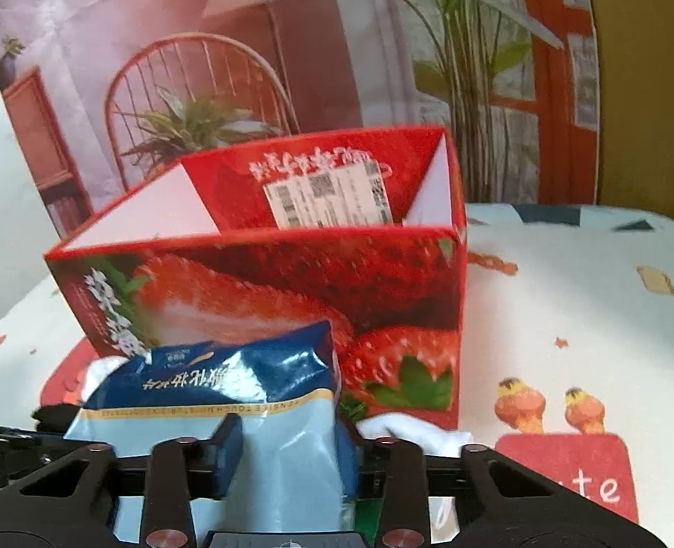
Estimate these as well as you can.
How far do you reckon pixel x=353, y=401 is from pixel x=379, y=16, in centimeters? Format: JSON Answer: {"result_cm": 55.6}
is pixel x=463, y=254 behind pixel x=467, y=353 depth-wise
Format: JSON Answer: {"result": false}
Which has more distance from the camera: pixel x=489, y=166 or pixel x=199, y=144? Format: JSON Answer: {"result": "pixel x=199, y=144"}
